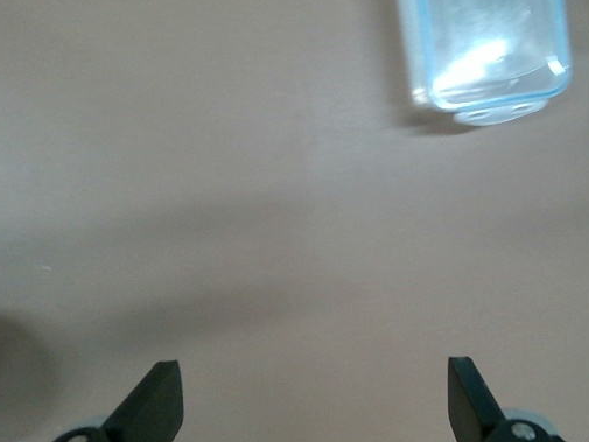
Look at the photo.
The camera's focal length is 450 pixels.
the container at (483, 14) distance along gripper axis (cm) = 28
sideways move to the container at (483, 14) (cm; use signs: + is right) = 14
wrist image vertical delta from the gripper's centerline to the container at (483, 14) (cm; positive means up) = 20
